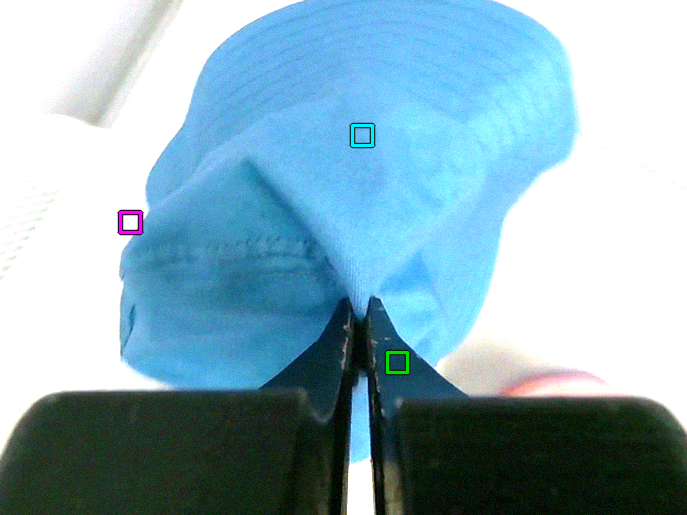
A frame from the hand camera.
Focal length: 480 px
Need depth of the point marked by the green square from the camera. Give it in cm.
Its depth is about 9.2 cm.
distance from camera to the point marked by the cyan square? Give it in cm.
Roughly 14.9 cm from the viewpoint.
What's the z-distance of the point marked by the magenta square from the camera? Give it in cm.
I'd say 52.7 cm.
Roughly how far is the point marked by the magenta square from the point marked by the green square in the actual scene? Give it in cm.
It's about 50.1 cm.
